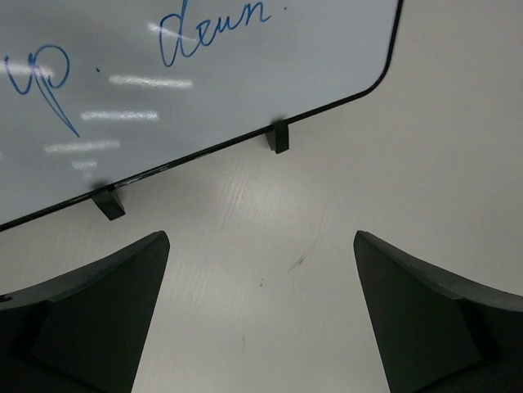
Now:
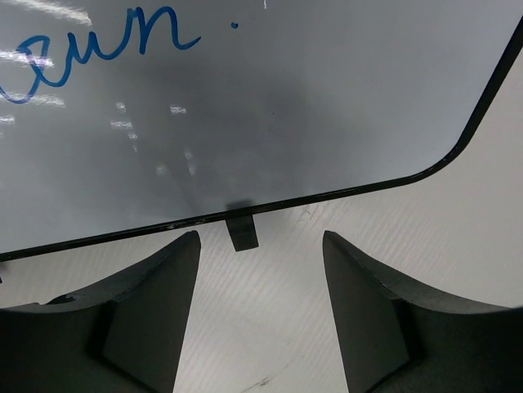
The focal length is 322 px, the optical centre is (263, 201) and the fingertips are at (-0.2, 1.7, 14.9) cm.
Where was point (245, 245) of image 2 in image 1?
[281, 148]
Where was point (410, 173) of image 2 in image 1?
[362, 89]
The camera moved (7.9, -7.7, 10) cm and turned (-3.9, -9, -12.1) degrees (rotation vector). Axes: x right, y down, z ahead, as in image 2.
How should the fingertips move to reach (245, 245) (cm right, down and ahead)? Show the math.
In image 1: (281, 148)
Lens distortion: small
Corrected for the turn = (281, 148) rotated by (3.9, 9, 12.1) degrees = (346, 134)
Parallax in y = 134 − 245 = -111 px
Pixels from centre = 134 − 201 = -67 px
Depth = (focal length × move down − pixels from centre × move ahead) / parallax = (322 × (-7.7) − (-67) × 10) / (-111) = (-2479.4 − (-670)) / (-111) = -1809.4 / (-111) = 16.3 cm
Right of the camera = (x − centre x) × depth / focal length = (245 − 263) × 16.3 / 322 = -0.9 cm
Down from the camera = (y − centre y) × depth / focal length = (245 − 201) × 16.3 / 322 = 2.2 cm
From the fingertips = (right, down, depth) − fingertips = (-0.9, 2.2, 16.3) − (-0.2, 1.7, 14.9) = (-0.7, 0.5, 1.4) cm
Between the fingers? maybe
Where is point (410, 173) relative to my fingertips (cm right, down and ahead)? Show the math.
In image 1: (362, 89)
Lens distortion: small
Corrected for the turn = (362, 89) rotated by (3.9, 9, 12.1) degrees = (450, 86)
Parallax in y = 86 − 173 = -87 px
Pixels from centre = 86 − 201 = -115 px
Depth = (focal length × move down − pixels from centre × move ahead) / parallax = (322 × (-7.7) − (-115) × 10) / (-87) = (-2479.4 − (-1150)) / (-87) = -1329.4 / (-87) = 15.3 cm
Right of the camera = (x − centre x) × depth / focal length = (410 − 263) × 15.3 / 322 = 7.0 cm
Down from the camera = (y − centre y) × depth / focal length = (173 − 201) × 15.3 / 322 = -1.3 cm
From the fingertips = (right, down, depth) − fingertips = (7.0, -1.3, 15.3) − (-0.2, 1.7, 14.9) = (7.2, -3.0, 0.4) cm
Between the fingers? no
